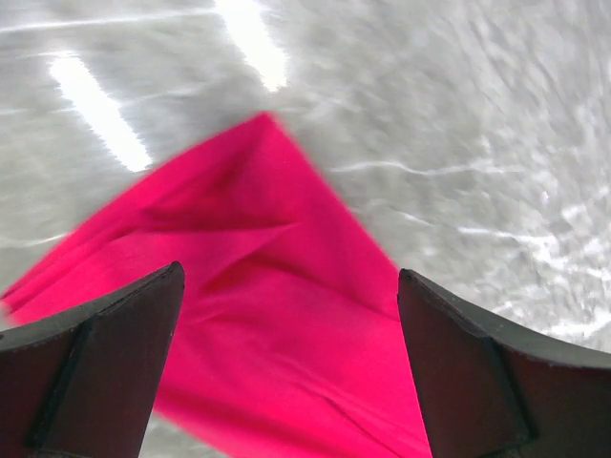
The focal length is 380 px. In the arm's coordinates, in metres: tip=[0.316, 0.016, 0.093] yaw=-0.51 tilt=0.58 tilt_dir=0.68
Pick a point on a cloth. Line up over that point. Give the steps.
Cloth: at (287, 366)
Where the gripper would land: (263, 214)
Offset right in the picture ~ 0.015 m
Offset up in the picture ~ -0.112 m
Picture right, in the arm's axes = (cos(yaw), sin(yaw)) = (cos(-0.51), sin(-0.51)) = (0.873, -0.488)
Picture up, in the arm's axes = (-sin(yaw), cos(yaw)) = (0.488, 0.873)
Move = offset right * picture right + offset up * picture up = 0.015 * (0.873, -0.488) + (-0.112) * (0.488, 0.873) = (-0.042, -0.105) m
Goal = tip + move = (0.316, 0.016) + (-0.042, -0.105) = (0.274, -0.089) m
Length of the move = sqrt((-0.042)**2 + (-0.105)**2) = 0.113 m
Lined up before moving (within 0.02 m)? 0.113 >= 0.02, so no
